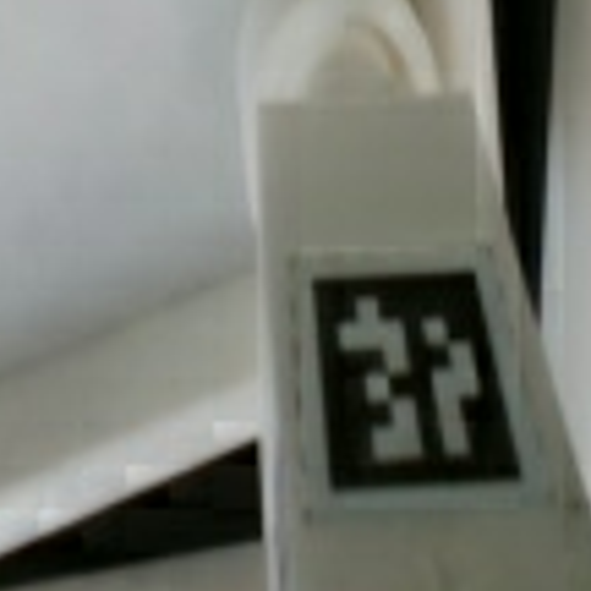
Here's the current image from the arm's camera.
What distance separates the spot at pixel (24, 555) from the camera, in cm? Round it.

18

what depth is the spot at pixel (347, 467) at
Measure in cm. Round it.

9

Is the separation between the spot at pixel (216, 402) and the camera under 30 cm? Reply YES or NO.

YES.

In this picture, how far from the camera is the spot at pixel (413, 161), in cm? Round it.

11

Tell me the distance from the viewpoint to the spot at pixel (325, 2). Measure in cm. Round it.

15

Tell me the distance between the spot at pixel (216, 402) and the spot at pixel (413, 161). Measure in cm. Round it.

6

